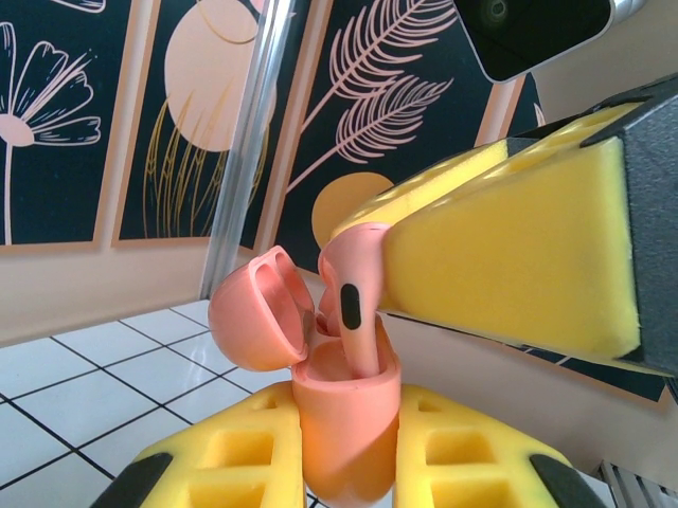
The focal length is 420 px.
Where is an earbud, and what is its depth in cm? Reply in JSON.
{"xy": [354, 302], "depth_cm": 7.5}
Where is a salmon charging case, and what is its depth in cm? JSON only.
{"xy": [341, 450], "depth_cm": 7.8}
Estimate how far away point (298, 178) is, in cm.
78.7
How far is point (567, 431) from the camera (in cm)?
62.8
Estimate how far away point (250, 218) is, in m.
0.83
